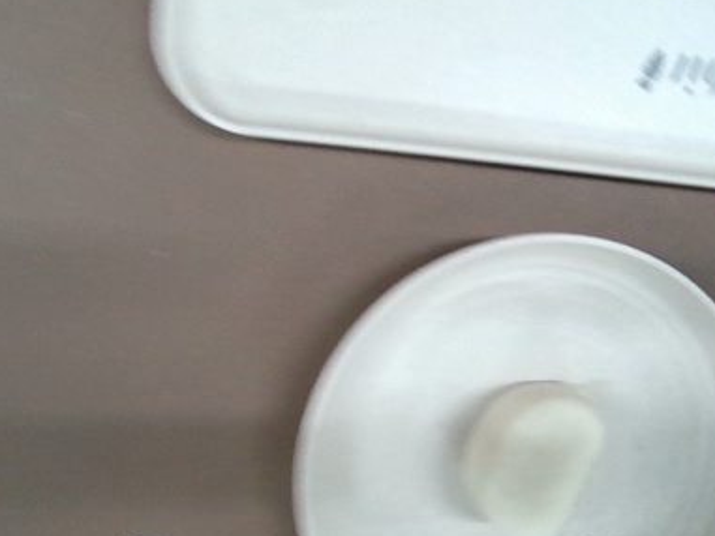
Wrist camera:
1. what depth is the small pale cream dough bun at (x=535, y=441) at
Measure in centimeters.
Roughly 29.2 cm.
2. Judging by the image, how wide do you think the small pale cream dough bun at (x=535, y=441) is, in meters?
I'd say 0.050 m.
